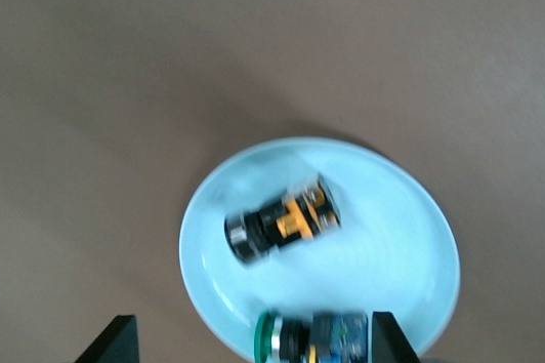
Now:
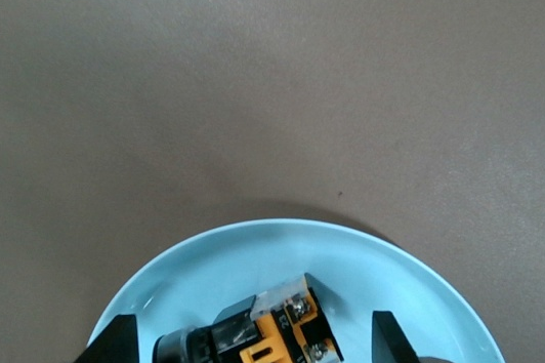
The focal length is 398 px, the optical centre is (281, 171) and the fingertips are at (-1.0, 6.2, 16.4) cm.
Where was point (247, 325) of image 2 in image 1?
[280, 208]
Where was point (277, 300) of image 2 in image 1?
[299, 193]
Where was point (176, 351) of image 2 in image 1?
[238, 223]
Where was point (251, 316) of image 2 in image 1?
[283, 202]
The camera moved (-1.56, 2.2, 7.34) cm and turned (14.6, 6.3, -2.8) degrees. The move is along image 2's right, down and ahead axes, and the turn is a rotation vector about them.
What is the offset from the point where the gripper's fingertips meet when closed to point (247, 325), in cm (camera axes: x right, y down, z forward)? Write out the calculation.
Match in image 1: (280, 208)
Lens distortion: small
Corrected for the turn = (280, 208) rotated by (-14.6, -6.3, 2.8) degrees = (230, 315)
Parallax in x = 230 − 247 = -17 px
Pixels from centre = 230 − 281 = -51 px
Depth = (focal length × move right − pixels from centre × move ahead) / parallax = (398 × (-1.56) − (-51) × 7.34) / (-17) = (-620.88 − (-374.34)) / (-17) = -246.54 / (-17) = 14.5 cm
Right of the camera = (x − centre x) × depth / focal length = (247 − 281) × 14.5 / 398 = -1.2 cm
Down from the camera = (y − centre y) × depth / focal length = (325 − 171) × 14.5 / 398 = 5.6 cm
Offset = (right, down, depth) − fingertips = (-1.2, 5.6, 14.5) − (-1.0, 6.2, 16.4) = (-0.2, -0.6, -1.9) cm
Would the fingertips close on that exact spot? yes
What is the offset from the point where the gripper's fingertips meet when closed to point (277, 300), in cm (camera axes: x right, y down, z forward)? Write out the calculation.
Match in image 1: (299, 193)
Lens distortion: small
Corrected for the turn = (299, 193) rotated by (-14.6, -6.3, 2.8) degrees = (251, 298)
Parallax in x = 251 − 277 = -26 px
Pixels from centre = 251 − 281 = -30 px
Depth = (focal length × move right − pixels from centre × move ahead) / parallax = (398 × (-1.56) − (-30) × 7.34) / (-26) = (-620.88 − (-220.2)) / (-26) = -400.68 / (-26) = 15.4 cm
Right of the camera = (x − centre x) × depth / focal length = (277 − 281) × 15.4 / 398 = -0.2 cm
Down from the camera = (y − centre y) × depth / focal length = (300 − 171) × 15.4 / 398 = 5.0 cm
Offset = (right, down, depth) − fingertips = (-0.2, 5.0, 15.4) − (-1.0, 6.2, 16.4) = (0.8, -1.2, -1.0) cm
Would the fingertips close on that exact spot? maybe
